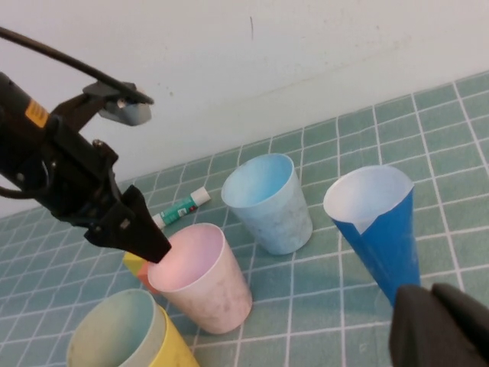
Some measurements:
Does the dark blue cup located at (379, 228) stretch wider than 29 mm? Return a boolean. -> true
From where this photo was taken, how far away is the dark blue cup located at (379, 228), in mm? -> 300
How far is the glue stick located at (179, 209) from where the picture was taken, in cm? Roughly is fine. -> 63
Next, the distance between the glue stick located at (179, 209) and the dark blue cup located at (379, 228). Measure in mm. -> 375
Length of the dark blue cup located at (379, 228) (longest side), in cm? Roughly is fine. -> 9
